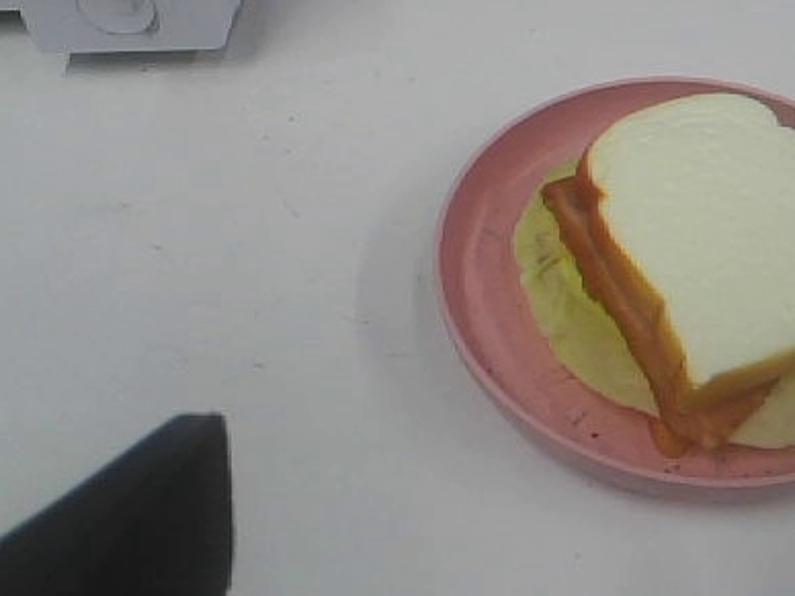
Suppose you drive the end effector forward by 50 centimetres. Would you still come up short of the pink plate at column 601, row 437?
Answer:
Nope.
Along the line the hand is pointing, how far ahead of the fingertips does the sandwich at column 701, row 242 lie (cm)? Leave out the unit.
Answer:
26.0
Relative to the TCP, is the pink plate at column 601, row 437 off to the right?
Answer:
Yep.
